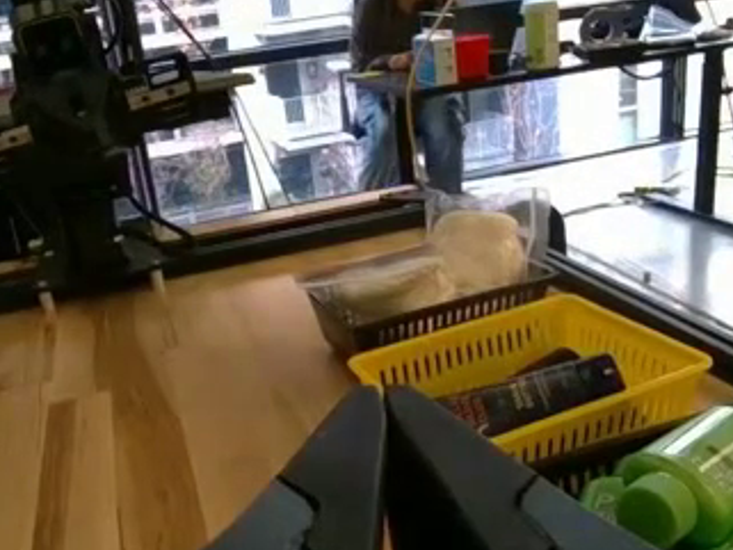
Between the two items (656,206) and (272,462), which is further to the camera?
(656,206)

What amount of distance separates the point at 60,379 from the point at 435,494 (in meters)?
0.523

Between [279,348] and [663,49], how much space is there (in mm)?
2502

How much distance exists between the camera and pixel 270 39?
3656mm

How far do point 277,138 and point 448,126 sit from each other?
3.969 ft

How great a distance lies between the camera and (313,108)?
3800 millimetres

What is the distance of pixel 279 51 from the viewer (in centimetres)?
368.2

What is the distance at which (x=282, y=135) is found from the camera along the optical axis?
12.459ft

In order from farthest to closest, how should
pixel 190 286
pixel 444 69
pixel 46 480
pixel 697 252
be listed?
pixel 697 252
pixel 444 69
pixel 190 286
pixel 46 480

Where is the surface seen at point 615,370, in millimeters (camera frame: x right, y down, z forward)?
(124, 48, 379)

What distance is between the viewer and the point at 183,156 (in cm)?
372.2

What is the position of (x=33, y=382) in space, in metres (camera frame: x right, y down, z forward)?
(-0.252, 0.081, 0.541)

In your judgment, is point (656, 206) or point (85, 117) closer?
point (85, 117)

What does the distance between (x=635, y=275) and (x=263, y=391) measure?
2543mm

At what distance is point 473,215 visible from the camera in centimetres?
52.9

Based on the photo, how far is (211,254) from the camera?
75.1 cm

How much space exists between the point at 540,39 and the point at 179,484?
238.6cm

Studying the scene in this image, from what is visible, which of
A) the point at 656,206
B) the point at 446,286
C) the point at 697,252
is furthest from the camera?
the point at 656,206

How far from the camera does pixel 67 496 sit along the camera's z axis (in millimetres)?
401

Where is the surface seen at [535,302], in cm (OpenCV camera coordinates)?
(10.3, 1.7, 46.4)

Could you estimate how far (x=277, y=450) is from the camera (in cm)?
43.0

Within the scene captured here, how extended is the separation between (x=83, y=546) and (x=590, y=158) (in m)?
4.295

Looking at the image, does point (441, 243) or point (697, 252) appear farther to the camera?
point (697, 252)
